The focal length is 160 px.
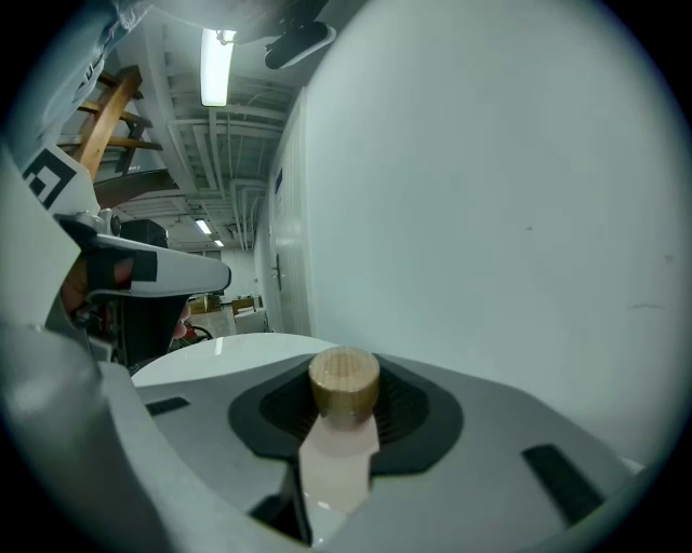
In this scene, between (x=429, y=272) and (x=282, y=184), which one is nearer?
(x=429, y=272)

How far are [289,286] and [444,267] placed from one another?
704mm

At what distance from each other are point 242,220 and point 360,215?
2117 millimetres

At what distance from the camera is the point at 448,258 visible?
0.15 m

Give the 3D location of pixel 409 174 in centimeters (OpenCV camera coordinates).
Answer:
(7.5, -12.4, 17.0)

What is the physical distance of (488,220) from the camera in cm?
11.3

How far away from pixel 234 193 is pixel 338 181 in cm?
136.6

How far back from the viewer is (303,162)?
44.9cm

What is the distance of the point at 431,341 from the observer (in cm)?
17.9

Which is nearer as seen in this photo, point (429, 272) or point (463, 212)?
point (463, 212)

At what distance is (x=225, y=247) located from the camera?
2479mm

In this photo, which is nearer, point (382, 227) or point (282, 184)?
point (382, 227)

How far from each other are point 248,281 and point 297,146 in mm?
2838

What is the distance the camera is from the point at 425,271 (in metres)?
0.18

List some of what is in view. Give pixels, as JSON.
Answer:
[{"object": "round wooden stopper", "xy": [344, 383]}]

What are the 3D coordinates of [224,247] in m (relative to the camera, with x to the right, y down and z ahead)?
(-2.156, -0.520, 2.472)

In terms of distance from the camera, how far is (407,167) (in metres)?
0.17

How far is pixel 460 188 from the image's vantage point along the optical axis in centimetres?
12.7
